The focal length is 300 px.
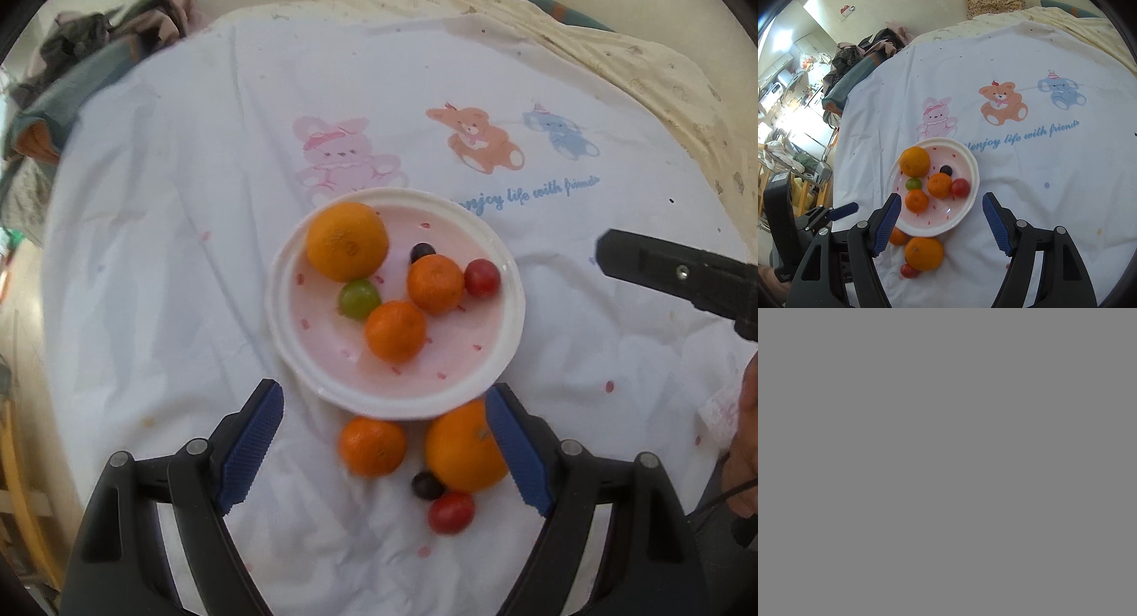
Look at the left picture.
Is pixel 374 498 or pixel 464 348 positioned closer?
pixel 374 498

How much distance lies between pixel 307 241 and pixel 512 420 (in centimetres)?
18.4

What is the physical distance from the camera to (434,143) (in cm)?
30.6

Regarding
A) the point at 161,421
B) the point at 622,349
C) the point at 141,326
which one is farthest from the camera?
the point at 622,349

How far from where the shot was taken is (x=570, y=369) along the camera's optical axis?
0.211 m

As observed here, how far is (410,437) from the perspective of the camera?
195 millimetres

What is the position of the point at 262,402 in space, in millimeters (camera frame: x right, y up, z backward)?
(-41, -33, -97)

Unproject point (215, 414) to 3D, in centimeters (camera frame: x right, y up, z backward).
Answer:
(-11.5, -7.4, -18.1)

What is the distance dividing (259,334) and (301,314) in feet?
0.118

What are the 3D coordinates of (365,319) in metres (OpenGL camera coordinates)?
(-0.010, -0.009, -0.220)

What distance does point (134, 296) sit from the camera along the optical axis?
0.204 m

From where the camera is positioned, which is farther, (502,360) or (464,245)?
(464,245)

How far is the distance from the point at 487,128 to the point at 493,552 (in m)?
0.448

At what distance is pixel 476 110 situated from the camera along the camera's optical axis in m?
0.340

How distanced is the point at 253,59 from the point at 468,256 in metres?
0.484

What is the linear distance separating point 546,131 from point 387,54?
31.1 cm

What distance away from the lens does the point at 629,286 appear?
24.5 centimetres

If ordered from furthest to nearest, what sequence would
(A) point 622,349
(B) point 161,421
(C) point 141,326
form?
(A) point 622,349 → (C) point 141,326 → (B) point 161,421

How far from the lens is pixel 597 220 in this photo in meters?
0.275

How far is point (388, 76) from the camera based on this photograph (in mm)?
363

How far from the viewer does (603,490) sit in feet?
0.173

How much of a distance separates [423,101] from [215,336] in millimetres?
378
